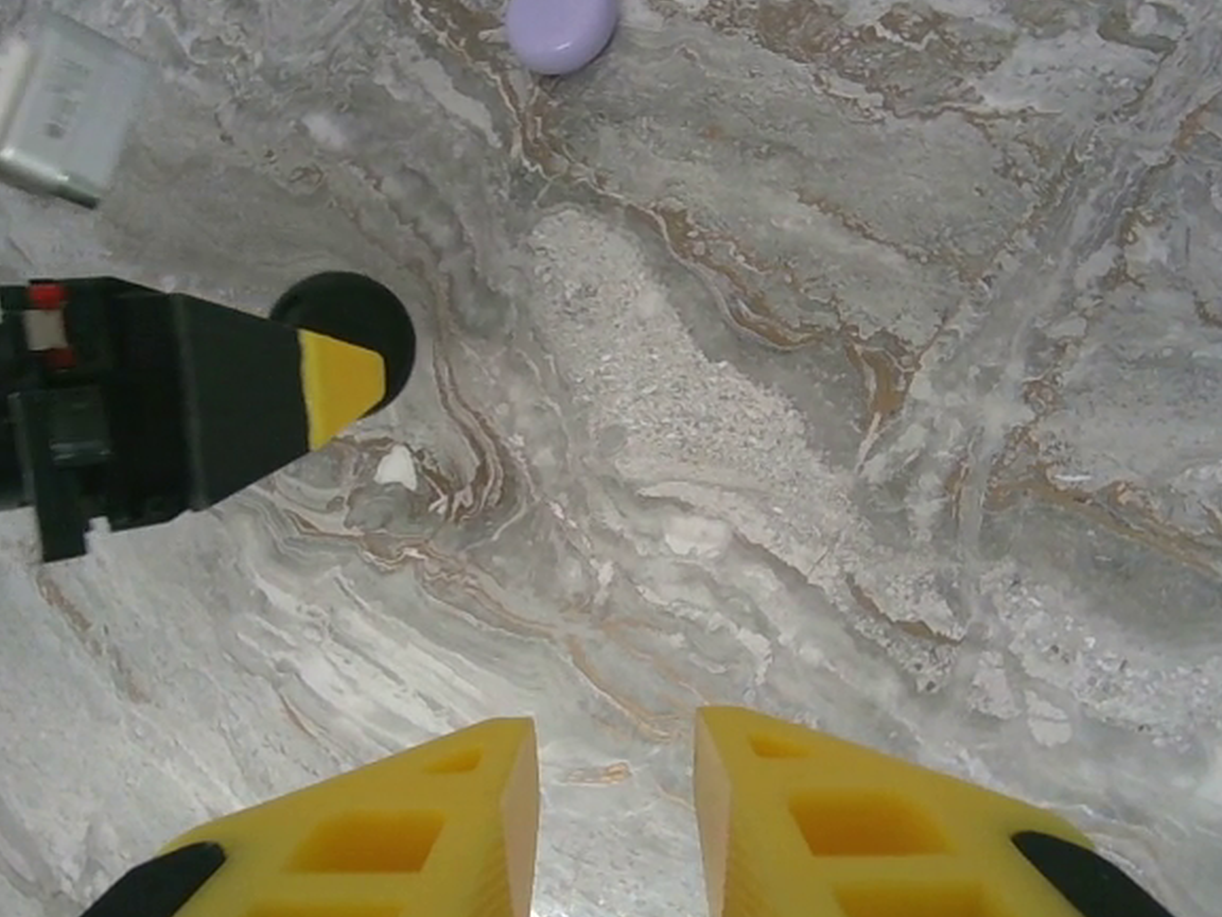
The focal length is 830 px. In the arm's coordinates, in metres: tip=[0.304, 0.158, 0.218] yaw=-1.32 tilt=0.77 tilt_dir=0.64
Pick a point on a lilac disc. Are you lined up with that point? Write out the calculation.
Lilac disc: pixel (563, 9)
Where the gripper would land, going straight down: (826, 684)
Offset right in the picture ≈ -0.081 m
Offset up in the picture ≈ 0.273 m
Picture right, in the arm's axes = (cos(yaw), sin(yaw)) = (cos(-1.32), sin(-1.32)) = (0.248, -0.969)
Picture up, in the arm's axes = (-sin(yaw), cos(yaw)) = (0.969, 0.248)
Move = offset right × picture right + offset up × picture up = -0.081 × (0.248, -0.969) + 0.273 × (0.969, 0.248) = (0.244, 0.146) m
Goal = tip + move = (0.304, 0.158) + (0.244, 0.146) = (0.548, 0.304) m
Length of the move = √(0.244² + 0.146²) = 0.284 m
Lined up (within 0.02 m)? 0.284 ≥ 0.02, so no
